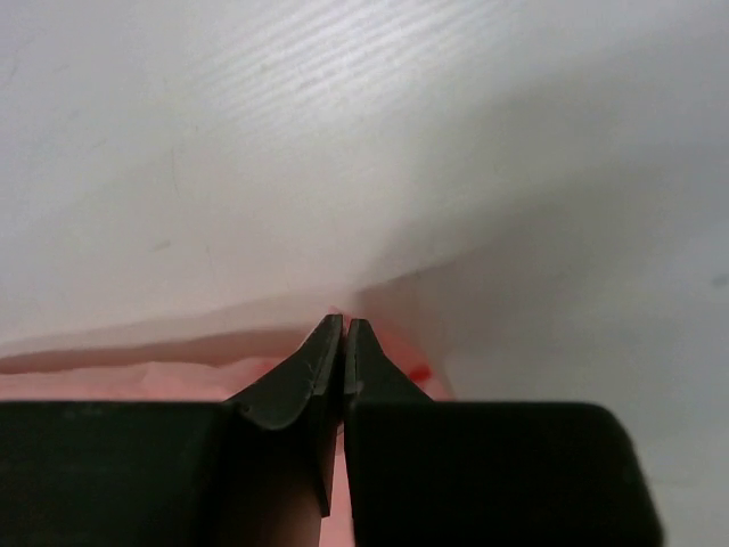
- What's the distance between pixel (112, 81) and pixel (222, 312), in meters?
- approx. 0.104 meters
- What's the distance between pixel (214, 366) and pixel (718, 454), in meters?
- approx. 0.225 meters
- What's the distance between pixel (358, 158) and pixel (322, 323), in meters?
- approx. 0.065 meters
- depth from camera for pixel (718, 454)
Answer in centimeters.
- approx. 18.1 centimeters
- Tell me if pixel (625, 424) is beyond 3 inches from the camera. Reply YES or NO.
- YES
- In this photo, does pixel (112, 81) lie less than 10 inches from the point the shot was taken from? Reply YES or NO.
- YES
